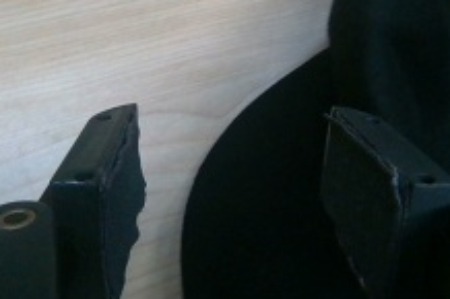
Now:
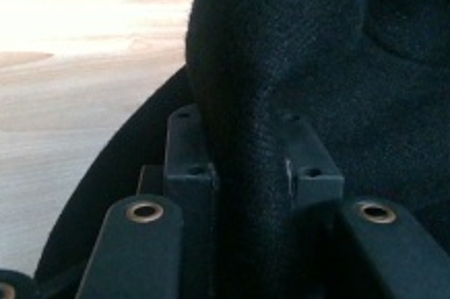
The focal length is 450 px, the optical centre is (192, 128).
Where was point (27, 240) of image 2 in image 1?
[149, 60]
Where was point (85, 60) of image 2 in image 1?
out of view
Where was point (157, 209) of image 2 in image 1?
on the gripper
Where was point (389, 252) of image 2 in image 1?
on the gripper
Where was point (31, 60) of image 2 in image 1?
out of view
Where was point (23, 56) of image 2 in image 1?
out of view
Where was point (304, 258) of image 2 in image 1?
on the gripper
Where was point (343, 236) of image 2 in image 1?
on the gripper
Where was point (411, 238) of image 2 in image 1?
on the gripper
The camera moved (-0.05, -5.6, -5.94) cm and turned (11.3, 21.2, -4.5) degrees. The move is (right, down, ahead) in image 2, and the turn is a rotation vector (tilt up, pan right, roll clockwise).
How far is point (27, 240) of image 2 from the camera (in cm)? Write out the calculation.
Same point in image 1: (149, 60)
Lens distortion: small
With the camera's turn undone = (149, 60) rotated by (-11.3, -21.2, 4.5) degrees = (-30, 137)
Parallax in y = 137 − 240 = -103 px
Pixels from centre = 137 − 128 = 9 px
Depth = (focal length × move down − pixels from centre × move ahead) ÷ parallax = (450 × (-5.6) − 9 × (-5.94)) ÷ (-103) = (-2520 − (-53.46)) ÷ (-103) = -2466.54 ÷ (-103) = 23.9 cm
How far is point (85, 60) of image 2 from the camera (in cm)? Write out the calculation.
Same point in image 1: out of view, so can't triangulate
Depth by eye ≈ 32.5 cm
